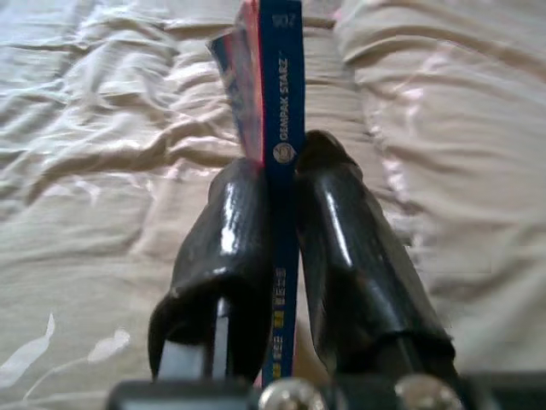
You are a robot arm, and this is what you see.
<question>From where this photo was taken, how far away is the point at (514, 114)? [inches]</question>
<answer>12 inches.</answer>
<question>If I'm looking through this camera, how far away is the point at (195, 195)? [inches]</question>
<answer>14 inches.</answer>
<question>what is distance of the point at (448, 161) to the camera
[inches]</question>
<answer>12 inches.</answer>
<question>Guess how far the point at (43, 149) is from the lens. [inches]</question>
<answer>15 inches.</answer>
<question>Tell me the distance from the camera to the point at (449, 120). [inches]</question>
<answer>13 inches.</answer>
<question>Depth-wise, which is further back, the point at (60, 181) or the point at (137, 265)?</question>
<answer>The point at (60, 181).</answer>
